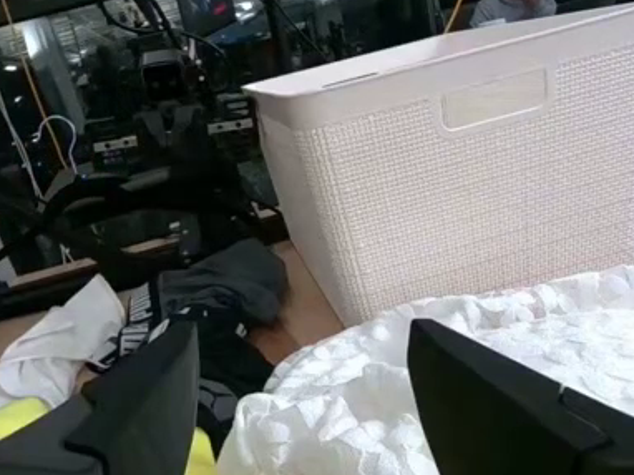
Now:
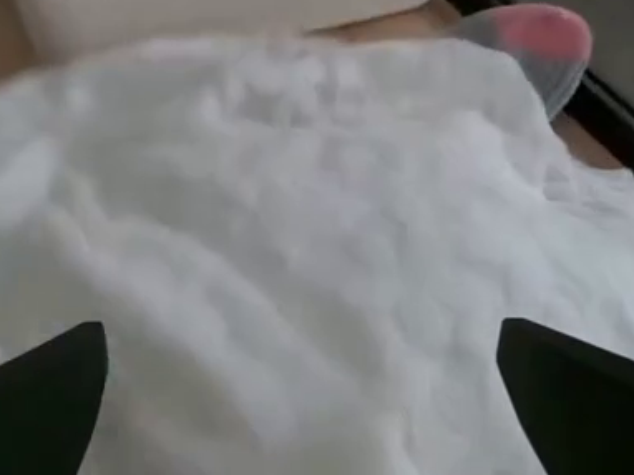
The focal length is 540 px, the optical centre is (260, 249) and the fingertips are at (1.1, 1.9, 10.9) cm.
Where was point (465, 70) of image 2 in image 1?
out of view
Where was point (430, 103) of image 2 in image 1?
[618, 307]
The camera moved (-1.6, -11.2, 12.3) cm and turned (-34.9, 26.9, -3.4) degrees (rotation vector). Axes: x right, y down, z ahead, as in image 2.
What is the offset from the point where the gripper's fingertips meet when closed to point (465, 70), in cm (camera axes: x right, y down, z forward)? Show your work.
Match in image 1: out of view, so can't triangulate
Depth ≈ 23.0 cm
Right of the camera = (x - centre x) × depth / focal length = (465 - 260) × 23.0 / 540 = 8.7 cm
Down from the camera = (y - centre y) × depth / focal length = (70 - 249) × 23.0 / 540 = -7.6 cm
Offset = (right, down, depth) - fingertips = (8.7, -7.6, 23.0) - (1.1, 1.9, 10.9) = (7.6, -9.5, 12.1) cm
Between the fingers? no
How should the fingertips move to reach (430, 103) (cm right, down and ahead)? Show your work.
Match in image 1: (618, 307)
Lens distortion: small
Without the rotation = (618, 307) rotated by (34.9, -26.9, 3.4) degrees = (343, -19)
Parallax in y = -19 - 103 = -122 px
Pixels from centre = -19 - 249 = -268 px
Depth = (focal length × move down - pixels from centre × move ahead) / parallax = (540 × (-11.2) - (-268) × 12.3) / (-122) = (-6048 - (-3296.4)) / (-122) = -2751.6 / (-122) = 22.6 cm
Right of the camera = (x - centre x) × depth / focal length = (430 - 260) × 22.6 / 540 = 7.1 cm
Down from the camera = (y - centre y) × depth / focal length = (103 - 249) × 22.6 / 540 = -6.1 cm
Offset = (right, down, depth) - fingertips = (7.1, -6.1, 22.6) - (1.1, 1.9, 10.9) = (6.0, -8.0, 11.7) cm
Between the fingers? no
